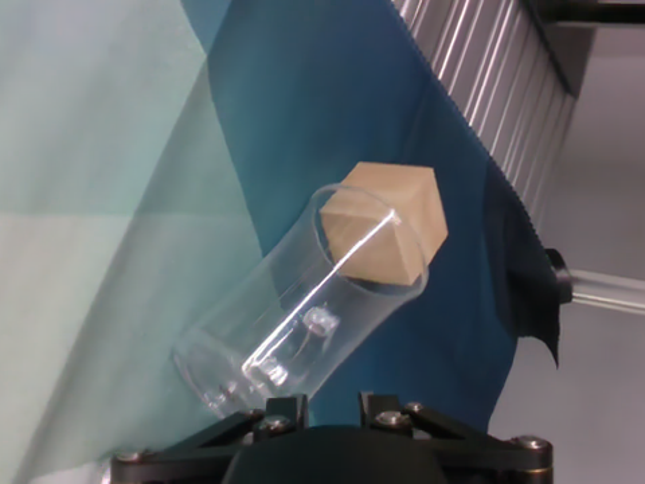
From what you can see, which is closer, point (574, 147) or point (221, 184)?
point (221, 184)

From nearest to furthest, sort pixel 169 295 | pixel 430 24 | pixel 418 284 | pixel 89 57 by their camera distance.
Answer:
pixel 89 57 → pixel 169 295 → pixel 418 284 → pixel 430 24

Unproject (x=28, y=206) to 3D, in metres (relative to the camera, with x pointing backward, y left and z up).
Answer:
(-0.259, 0.122, 0.015)

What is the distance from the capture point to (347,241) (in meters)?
0.414

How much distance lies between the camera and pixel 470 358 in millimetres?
662

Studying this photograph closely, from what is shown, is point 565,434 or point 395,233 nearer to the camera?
point 395,233

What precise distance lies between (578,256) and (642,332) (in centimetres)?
13.8

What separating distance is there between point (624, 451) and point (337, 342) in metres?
0.572

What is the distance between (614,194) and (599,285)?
316mm

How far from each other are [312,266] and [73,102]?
19.7 cm

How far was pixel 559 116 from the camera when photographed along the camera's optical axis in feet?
2.631

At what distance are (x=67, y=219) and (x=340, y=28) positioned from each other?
0.735 feet

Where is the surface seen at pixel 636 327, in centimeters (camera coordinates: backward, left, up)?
(-85.0, -44.5, -12.1)

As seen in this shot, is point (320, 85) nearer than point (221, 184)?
No

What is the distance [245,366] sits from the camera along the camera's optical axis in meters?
0.378

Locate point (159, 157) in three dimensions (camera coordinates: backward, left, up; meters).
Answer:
(-0.305, 0.081, 0.042)

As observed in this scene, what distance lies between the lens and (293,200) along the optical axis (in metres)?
0.392

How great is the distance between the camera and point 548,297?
2.223 feet

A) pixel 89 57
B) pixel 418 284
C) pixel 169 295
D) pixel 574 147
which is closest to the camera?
pixel 89 57

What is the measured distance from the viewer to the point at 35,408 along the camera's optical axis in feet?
0.900

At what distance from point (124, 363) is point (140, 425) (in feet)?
0.125

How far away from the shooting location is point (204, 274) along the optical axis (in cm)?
34.2

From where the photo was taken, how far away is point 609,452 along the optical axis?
810 mm
